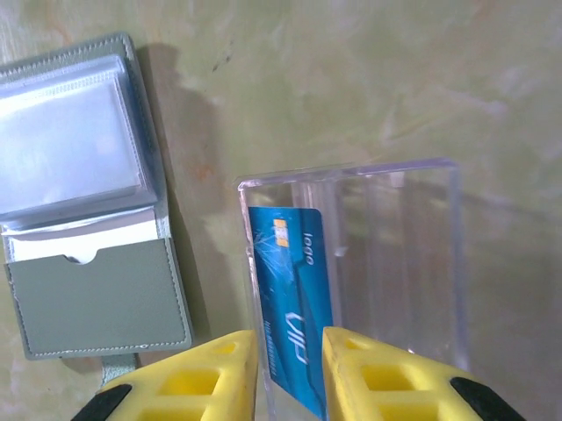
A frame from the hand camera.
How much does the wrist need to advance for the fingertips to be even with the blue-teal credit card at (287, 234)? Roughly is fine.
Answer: 0.05 m or so.
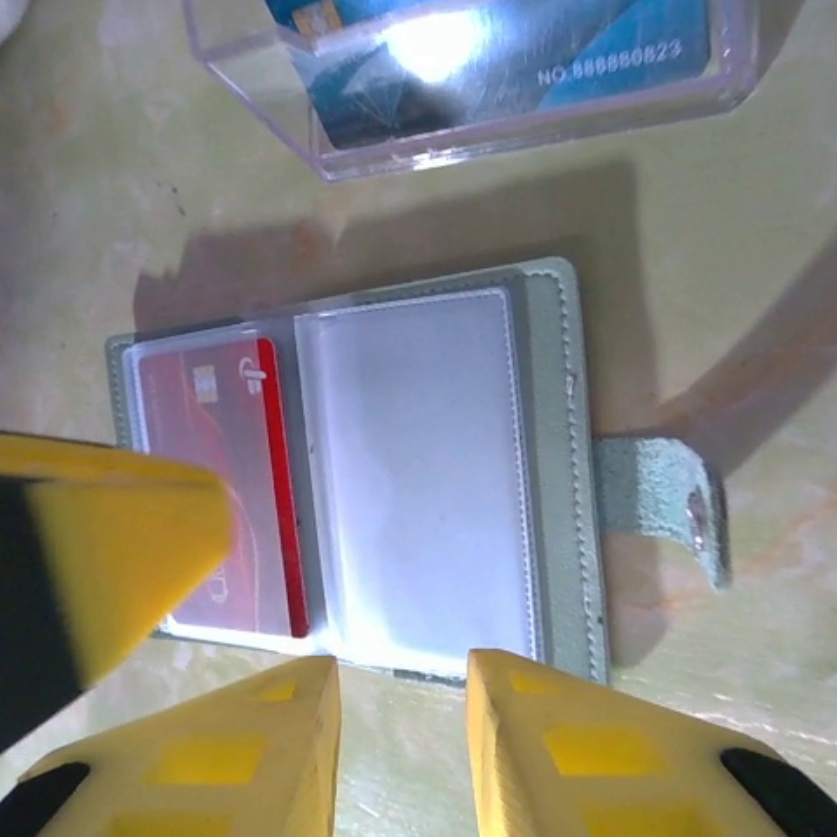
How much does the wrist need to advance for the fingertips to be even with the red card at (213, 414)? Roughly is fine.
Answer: 0.11 m or so.
